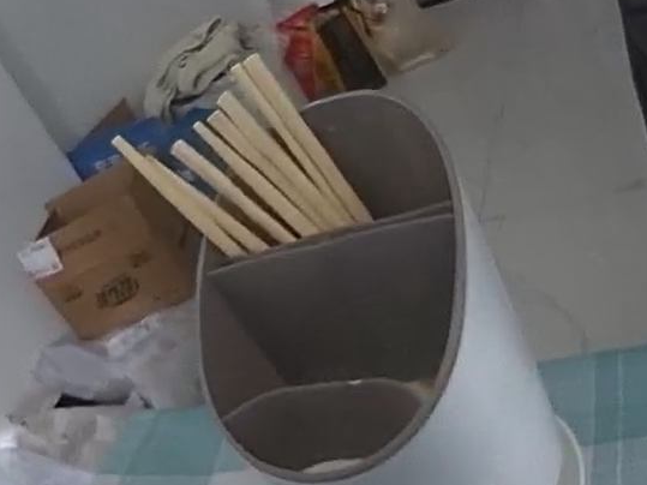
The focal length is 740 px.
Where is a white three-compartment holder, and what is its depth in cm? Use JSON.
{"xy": [435, 418], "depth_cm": 21.5}
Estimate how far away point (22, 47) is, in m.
1.39
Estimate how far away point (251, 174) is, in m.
0.28
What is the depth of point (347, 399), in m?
0.24
